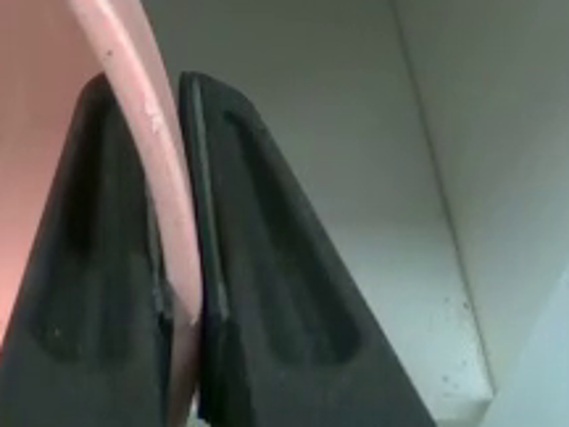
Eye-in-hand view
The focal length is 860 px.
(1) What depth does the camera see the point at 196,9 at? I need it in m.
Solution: Maybe 0.549 m.
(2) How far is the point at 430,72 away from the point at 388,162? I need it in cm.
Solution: Roughly 5.3 cm.
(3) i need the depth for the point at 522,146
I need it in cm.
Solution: Roughly 33.0 cm.
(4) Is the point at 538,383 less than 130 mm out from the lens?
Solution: No.
